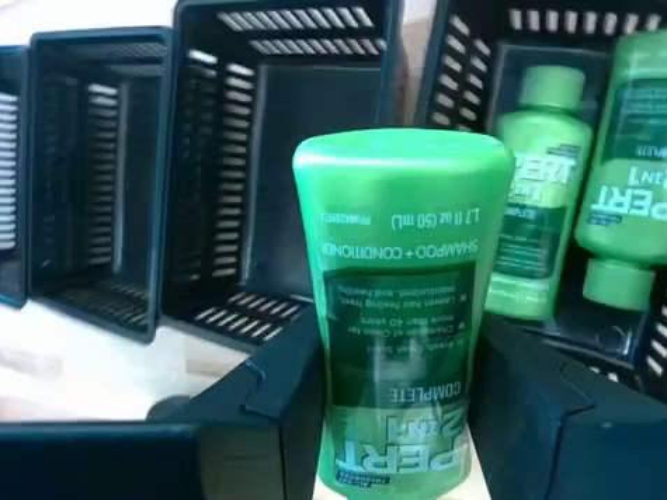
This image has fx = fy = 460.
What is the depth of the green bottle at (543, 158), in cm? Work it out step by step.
Real size ~ 9.8 cm
Edge pixels: (532, 319), (550, 66)
Size in the image = sqrt((550 - 532)**2 + (319 - 66)**2) = 254 px
Distance from the camera = focal length * real size / size in the image = 460 * 9.8 / 254 = 17.7 cm
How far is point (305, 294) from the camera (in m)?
0.252
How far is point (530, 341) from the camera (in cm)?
8.3
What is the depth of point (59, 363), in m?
0.343
